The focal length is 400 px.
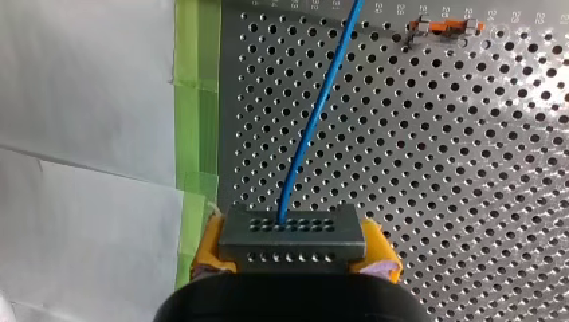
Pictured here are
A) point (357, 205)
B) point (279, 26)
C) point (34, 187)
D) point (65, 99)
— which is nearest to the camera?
point (279, 26)

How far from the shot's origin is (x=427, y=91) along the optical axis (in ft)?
1.280

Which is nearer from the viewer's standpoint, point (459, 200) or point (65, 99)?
point (459, 200)

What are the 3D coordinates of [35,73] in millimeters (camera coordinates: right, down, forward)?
(-293, -116, 474)

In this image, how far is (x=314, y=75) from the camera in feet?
1.336

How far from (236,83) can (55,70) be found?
0.219m

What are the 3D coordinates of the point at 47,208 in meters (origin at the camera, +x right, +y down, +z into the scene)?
(-0.311, 0.047, 0.528)

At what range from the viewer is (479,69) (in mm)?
379

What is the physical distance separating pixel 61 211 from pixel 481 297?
1.689 ft

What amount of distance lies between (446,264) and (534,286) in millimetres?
90

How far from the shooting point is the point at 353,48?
39.3 centimetres

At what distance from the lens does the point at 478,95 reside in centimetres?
38.3

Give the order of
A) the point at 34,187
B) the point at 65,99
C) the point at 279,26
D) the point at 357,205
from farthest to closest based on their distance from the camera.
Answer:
1. the point at 34,187
2. the point at 65,99
3. the point at 357,205
4. the point at 279,26

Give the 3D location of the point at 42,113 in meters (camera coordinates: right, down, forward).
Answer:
(-0.295, -0.071, 0.490)

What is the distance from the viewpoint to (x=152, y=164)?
1.544ft

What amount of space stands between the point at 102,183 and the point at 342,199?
291 mm

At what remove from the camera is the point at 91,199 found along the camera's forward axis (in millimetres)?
506

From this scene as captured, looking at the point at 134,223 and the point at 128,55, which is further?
the point at 134,223

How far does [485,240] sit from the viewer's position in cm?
41.8

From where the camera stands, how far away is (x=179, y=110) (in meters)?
0.446

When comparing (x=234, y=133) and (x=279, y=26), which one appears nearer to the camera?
(x=279, y=26)

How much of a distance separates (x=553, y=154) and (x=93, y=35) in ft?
1.595

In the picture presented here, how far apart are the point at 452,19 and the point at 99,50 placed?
0.365m
